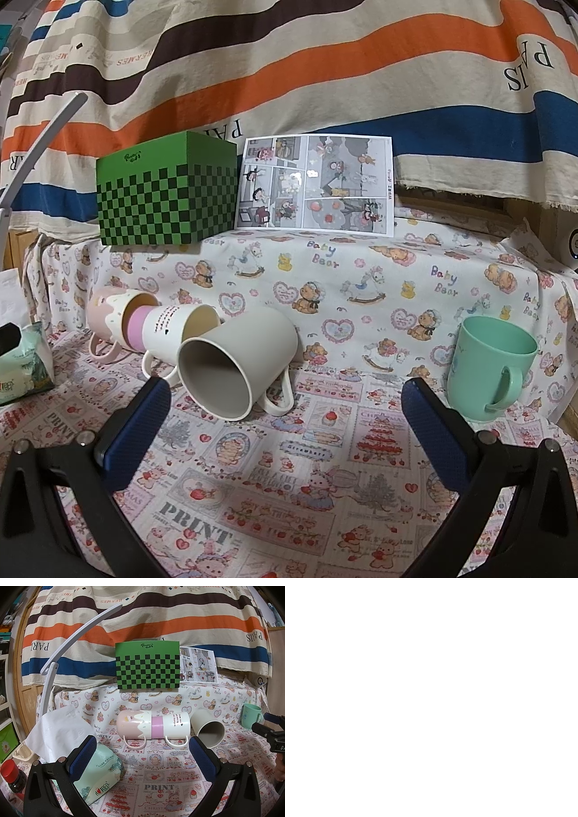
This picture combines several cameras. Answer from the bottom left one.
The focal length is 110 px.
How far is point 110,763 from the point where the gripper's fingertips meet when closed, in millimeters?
91

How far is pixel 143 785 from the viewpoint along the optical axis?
0.158 metres

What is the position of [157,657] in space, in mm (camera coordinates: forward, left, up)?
(264, -42, 122)

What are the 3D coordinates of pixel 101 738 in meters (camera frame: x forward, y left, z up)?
(0.314, 0.127, -0.107)

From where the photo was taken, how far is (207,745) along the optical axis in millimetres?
250

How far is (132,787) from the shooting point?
0.504ft

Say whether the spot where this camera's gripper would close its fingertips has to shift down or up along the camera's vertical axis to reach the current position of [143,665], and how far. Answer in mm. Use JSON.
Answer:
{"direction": "up", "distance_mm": 136}

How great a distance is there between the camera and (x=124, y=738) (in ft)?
0.891

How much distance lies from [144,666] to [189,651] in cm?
25.6

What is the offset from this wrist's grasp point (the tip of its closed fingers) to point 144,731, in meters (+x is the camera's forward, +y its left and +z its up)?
(0.138, -0.006, -0.032)

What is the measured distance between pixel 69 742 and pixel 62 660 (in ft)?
0.995

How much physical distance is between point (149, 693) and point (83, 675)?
0.238m

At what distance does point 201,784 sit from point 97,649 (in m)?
0.460

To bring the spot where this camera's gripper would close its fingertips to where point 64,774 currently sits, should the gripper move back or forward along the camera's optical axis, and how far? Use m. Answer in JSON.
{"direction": "back", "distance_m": 0.082}

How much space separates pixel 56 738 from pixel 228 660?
1.981 feet

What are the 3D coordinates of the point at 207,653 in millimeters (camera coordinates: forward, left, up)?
(389, -298, 229)

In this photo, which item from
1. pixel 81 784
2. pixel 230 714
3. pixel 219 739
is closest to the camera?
pixel 81 784

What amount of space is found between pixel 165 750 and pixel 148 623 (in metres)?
0.406

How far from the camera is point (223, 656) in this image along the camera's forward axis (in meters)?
0.354

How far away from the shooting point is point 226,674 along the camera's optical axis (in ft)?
1.291

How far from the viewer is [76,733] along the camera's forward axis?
0.151 meters

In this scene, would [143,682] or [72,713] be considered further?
[143,682]

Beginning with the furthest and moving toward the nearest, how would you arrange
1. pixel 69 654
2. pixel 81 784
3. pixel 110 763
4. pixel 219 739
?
pixel 69 654 → pixel 219 739 → pixel 110 763 → pixel 81 784

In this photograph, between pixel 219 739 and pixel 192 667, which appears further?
pixel 192 667

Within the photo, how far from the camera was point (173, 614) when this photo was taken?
32.9 cm

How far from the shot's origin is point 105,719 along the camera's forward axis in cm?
33.7

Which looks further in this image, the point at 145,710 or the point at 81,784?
the point at 145,710
